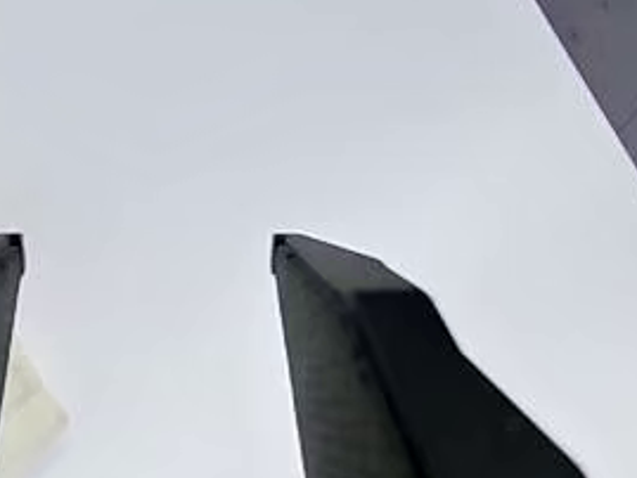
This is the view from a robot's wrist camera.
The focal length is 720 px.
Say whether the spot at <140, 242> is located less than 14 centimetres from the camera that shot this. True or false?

False.

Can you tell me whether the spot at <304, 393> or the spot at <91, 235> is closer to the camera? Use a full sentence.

Looking at the spot at <304, 393> and the spot at <91, 235>, the camera sits closer to the spot at <304, 393>.

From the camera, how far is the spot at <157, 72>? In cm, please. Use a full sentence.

From the viewpoint of this photo, the spot at <157, 72> is 19.7 centimetres away.

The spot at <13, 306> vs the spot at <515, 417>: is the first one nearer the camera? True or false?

False.

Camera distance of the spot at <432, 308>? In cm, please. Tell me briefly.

The spot at <432, 308> sits 7.6 centimetres from the camera.

